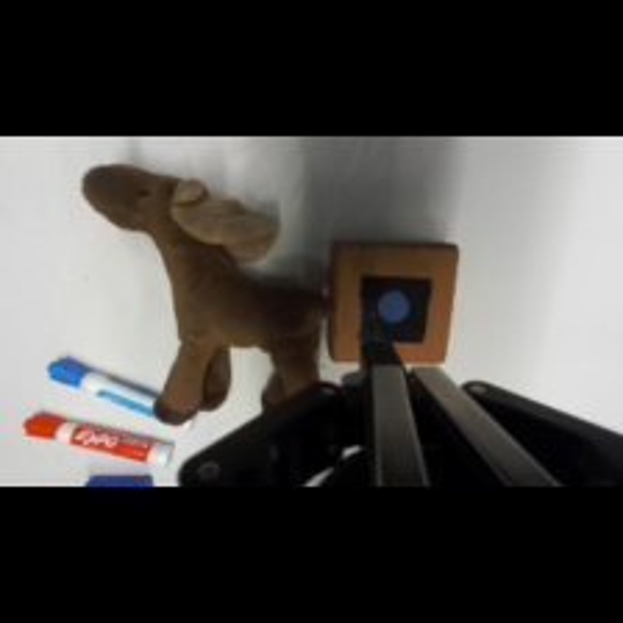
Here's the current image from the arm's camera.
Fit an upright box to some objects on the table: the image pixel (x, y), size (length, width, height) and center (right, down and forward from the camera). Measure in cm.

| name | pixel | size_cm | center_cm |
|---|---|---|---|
| brown moose plush toy | [201, 240] | [18.3, 13.5, 7.0] | [-6.1, -1.2, 23.8] |

